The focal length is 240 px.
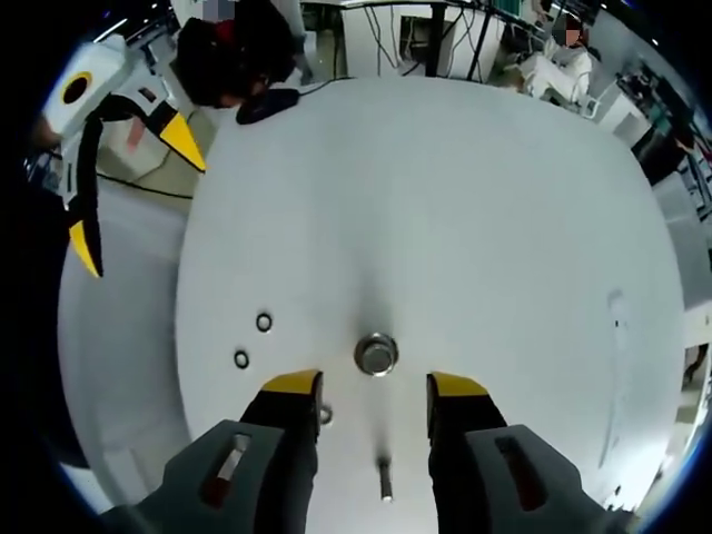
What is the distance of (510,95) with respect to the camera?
0.306 metres

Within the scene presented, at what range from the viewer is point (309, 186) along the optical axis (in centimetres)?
24.7

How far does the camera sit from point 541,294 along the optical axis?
202 mm

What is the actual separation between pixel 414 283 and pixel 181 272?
0.271 meters

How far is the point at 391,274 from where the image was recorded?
0.707 feet

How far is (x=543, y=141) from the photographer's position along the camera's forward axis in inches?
10.50

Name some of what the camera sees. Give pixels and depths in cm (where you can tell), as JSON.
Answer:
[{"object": "small bolt", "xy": [383, 477]}, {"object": "large bolt", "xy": [376, 353], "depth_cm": 13.5}]

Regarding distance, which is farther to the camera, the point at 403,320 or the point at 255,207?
the point at 255,207

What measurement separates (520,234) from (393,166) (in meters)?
0.164

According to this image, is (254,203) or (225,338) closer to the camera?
(225,338)

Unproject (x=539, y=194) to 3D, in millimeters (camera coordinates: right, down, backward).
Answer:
(229, -103, -237)

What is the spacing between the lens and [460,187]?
0.785ft

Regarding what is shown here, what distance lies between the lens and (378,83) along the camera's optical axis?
0.305 meters

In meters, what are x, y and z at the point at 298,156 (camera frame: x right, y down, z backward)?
(-0.081, -0.144, -0.262)

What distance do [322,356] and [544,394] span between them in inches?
9.31

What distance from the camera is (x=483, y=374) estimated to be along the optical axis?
0.185 meters

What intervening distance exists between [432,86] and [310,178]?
283mm

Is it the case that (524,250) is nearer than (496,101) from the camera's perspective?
Yes
